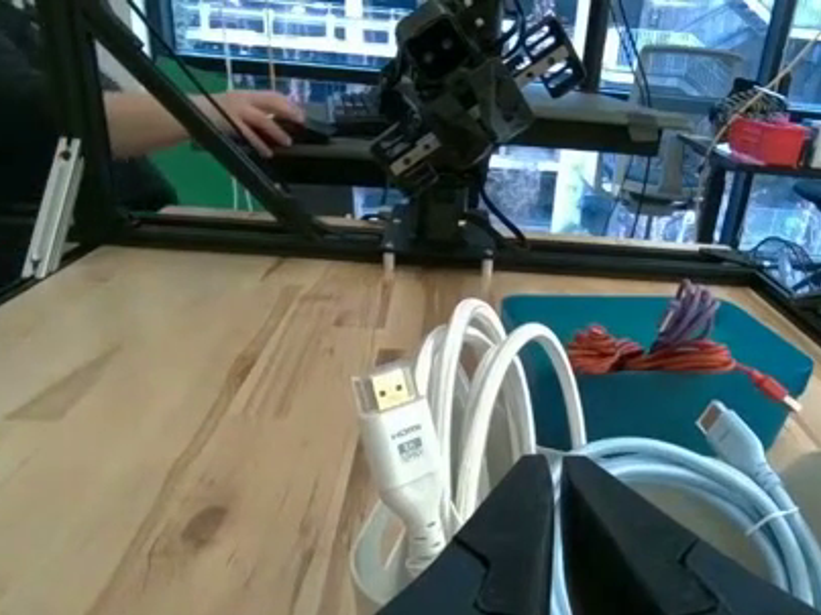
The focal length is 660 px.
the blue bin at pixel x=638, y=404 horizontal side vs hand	Right
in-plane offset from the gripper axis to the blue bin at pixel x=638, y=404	6.8 centimeters right; 9.6 centimeters down
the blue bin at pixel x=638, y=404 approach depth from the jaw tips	25.0 centimeters
